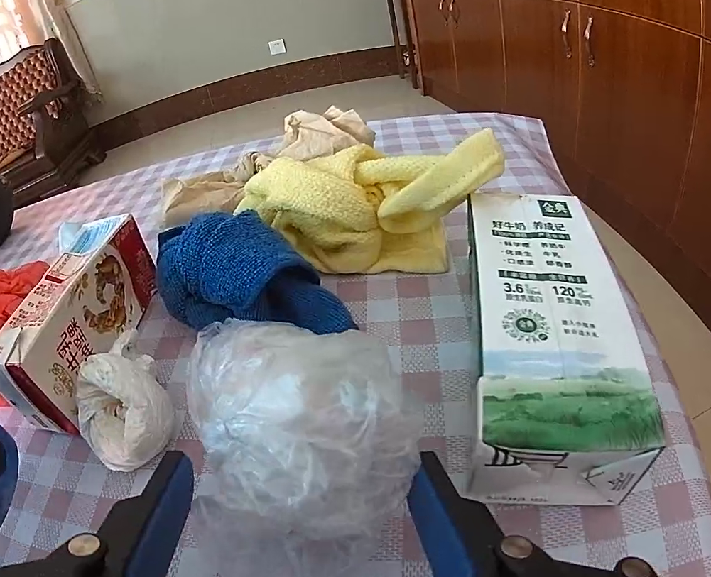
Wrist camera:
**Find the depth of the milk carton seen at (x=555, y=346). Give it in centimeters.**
11.6 cm

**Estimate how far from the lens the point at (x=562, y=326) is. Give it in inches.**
4.8 in

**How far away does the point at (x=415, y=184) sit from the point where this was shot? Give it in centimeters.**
18.0 cm

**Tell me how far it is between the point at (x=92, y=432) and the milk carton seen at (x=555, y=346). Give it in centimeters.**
16.3 cm

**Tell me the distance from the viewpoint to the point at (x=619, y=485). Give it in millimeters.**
100 mm

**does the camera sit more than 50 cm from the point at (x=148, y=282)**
No

